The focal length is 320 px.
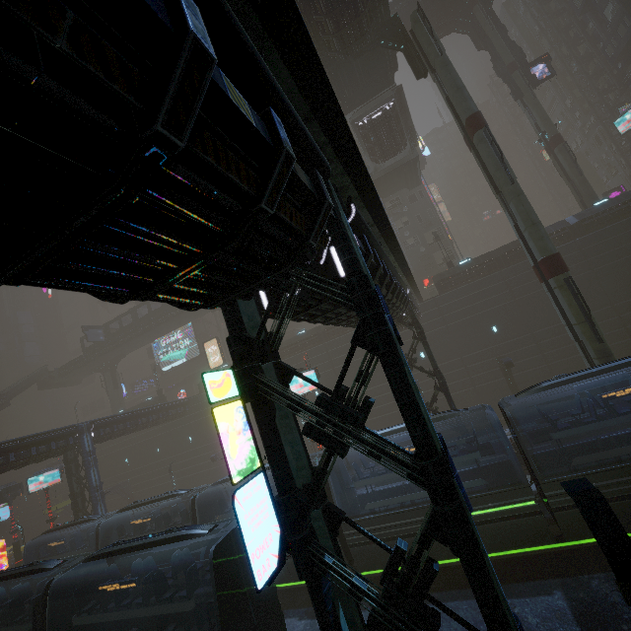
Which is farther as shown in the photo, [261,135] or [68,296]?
[68,296]

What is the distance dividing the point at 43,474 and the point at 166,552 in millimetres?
21455

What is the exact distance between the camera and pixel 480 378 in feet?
92.8

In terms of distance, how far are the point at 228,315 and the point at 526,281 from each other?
96.9 ft

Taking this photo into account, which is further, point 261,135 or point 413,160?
point 413,160

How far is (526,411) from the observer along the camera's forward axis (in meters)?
26.3

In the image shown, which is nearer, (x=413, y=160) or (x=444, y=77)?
(x=444, y=77)

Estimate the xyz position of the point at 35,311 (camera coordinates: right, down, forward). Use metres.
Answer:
(-69.35, -1.10, 78.00)

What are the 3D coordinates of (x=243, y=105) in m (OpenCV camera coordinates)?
(-0.66, -1.91, 2.87)

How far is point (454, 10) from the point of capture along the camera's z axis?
34.2 meters

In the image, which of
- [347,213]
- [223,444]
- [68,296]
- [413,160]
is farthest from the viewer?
[68,296]

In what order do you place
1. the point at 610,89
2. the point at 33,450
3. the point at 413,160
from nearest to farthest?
1. the point at 33,450
2. the point at 413,160
3. the point at 610,89

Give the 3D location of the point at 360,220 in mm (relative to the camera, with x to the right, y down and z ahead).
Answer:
(1055, -2238, 7422)

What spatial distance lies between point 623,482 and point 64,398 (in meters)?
95.0

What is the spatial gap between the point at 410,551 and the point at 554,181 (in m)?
88.9

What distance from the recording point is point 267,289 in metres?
5.58

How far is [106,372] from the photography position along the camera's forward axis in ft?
165

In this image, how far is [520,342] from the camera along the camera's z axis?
27375 millimetres

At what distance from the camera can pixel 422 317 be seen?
99.8ft

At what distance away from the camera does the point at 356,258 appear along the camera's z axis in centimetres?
541

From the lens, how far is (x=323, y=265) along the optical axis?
7316 mm

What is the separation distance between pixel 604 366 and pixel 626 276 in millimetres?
19575

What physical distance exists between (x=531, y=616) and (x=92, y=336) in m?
52.7
